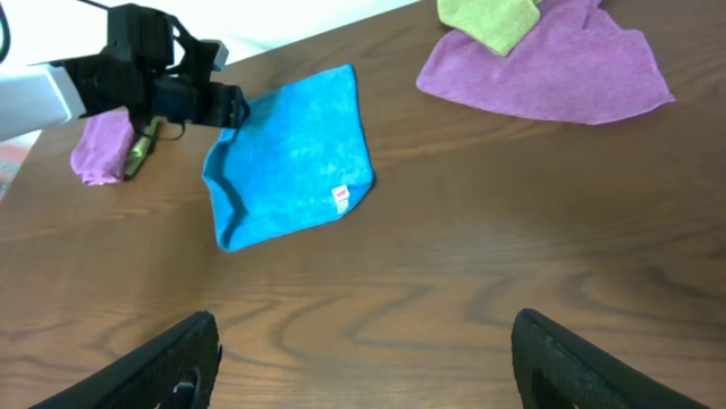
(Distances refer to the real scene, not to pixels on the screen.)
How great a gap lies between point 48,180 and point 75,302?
15.37 inches

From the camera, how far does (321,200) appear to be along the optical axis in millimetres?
519

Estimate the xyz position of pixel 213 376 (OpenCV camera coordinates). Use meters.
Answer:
(-0.038, 0.046, 0.096)

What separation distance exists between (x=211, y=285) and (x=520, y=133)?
462 mm

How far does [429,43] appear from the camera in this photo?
0.60 metres

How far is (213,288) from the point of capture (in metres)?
0.52

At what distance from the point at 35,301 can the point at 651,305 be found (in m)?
0.89

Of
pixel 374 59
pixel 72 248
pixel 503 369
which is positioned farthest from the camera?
pixel 72 248

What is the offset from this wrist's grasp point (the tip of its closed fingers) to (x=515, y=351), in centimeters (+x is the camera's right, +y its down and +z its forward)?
(3.8, 0.1, -0.6)

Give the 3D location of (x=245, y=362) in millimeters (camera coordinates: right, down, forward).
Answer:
(-138, 194, 444)

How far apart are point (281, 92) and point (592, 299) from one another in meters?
0.57

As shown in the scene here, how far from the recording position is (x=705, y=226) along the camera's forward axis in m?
0.34

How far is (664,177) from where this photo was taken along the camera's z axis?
0.38 m

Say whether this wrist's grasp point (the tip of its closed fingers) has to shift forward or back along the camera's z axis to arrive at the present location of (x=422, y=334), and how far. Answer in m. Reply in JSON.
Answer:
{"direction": "forward", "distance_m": 0.294}

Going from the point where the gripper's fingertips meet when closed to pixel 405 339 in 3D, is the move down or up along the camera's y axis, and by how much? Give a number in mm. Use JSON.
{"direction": "down", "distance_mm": 111}

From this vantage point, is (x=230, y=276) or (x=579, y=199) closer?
(x=579, y=199)

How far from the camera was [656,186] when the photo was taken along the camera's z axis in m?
0.38

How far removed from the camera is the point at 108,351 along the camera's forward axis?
1.729 ft

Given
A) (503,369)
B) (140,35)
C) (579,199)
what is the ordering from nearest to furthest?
(503,369) → (579,199) → (140,35)

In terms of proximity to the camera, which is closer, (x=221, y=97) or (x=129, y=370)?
(x=129, y=370)

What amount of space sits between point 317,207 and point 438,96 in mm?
235

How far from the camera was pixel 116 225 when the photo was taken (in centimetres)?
66.0

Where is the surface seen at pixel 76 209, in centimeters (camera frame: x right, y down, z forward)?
(-56.6, 1.4, 72.9)

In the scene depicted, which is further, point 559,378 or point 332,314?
point 332,314

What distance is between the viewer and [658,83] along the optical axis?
1.372ft

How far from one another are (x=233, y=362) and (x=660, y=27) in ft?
2.23

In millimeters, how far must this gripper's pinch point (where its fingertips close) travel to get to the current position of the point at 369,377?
328
